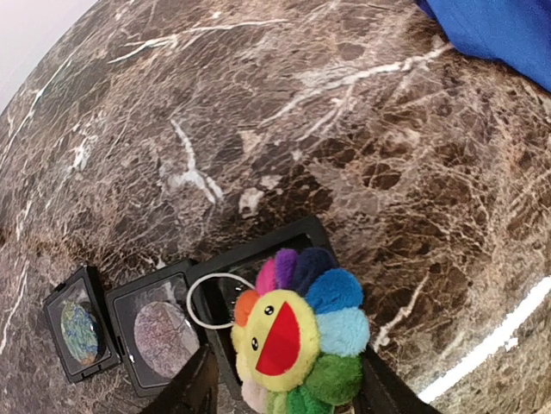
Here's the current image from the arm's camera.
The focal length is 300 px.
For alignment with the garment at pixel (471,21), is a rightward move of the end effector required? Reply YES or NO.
YES

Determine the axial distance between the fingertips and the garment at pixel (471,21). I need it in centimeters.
9.4 centimeters

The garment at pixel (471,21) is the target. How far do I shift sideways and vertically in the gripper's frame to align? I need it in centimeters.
right 11.5 centimeters, up 13.6 centimeters

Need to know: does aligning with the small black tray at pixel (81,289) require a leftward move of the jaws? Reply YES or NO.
YES

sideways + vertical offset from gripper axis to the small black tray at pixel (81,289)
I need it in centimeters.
left 13.2 centimeters, down 3.3 centimeters

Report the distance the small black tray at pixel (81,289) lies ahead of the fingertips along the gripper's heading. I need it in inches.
2.6 inches

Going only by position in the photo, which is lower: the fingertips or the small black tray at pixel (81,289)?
the fingertips

